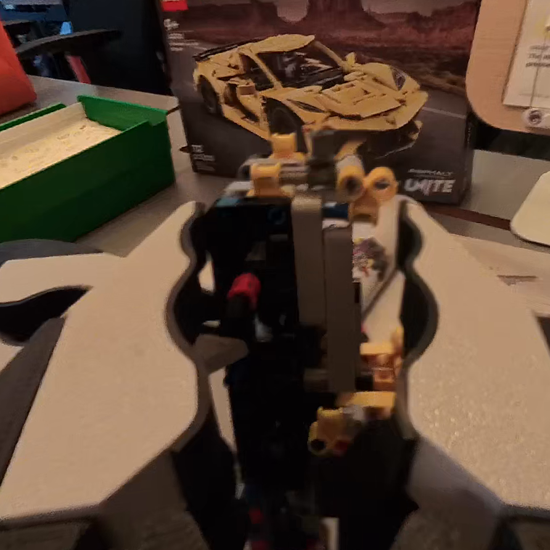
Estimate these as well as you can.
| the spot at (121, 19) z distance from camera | 1.306 meters |
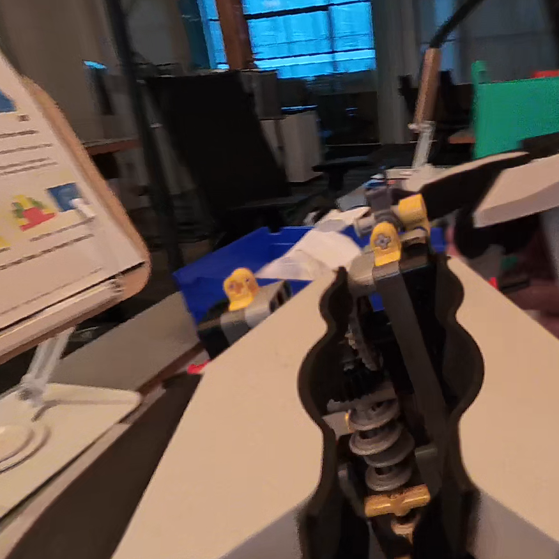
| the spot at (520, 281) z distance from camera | 0.228 meters |
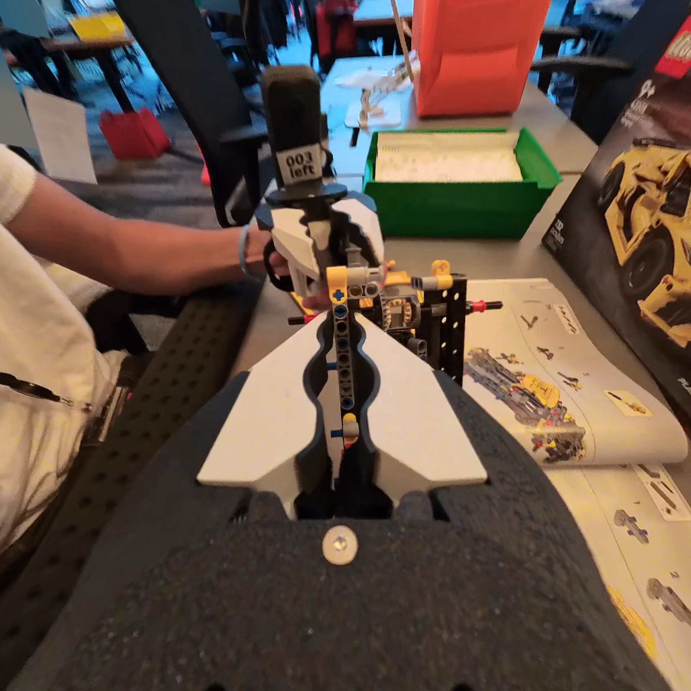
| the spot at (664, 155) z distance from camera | 0.306 meters |
